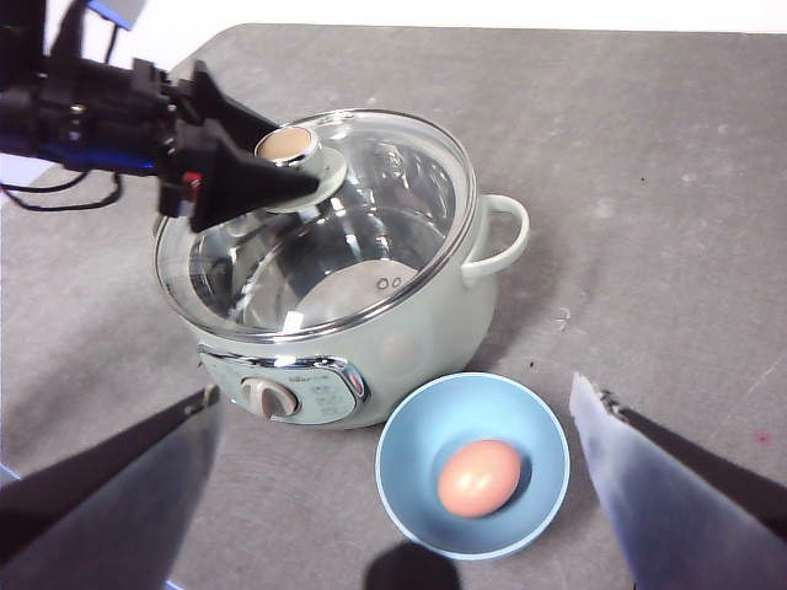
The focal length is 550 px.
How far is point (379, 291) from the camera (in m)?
0.487
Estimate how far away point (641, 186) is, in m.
0.538
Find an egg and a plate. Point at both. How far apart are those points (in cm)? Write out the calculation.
Egg: pixel (478, 477), depth: about 35.4 cm
Plate: pixel (406, 472), depth: about 37.8 cm
Gap in the image plane: about 4.6 cm
Depth gap = 37.8 - 35.4 = 2.4 cm
Straight-line distance = sqrt(gap in the image plane^2 + depth gap^2) = sqrt(4.6^2 + 2.4^2) = 5.2 cm
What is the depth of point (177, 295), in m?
0.386
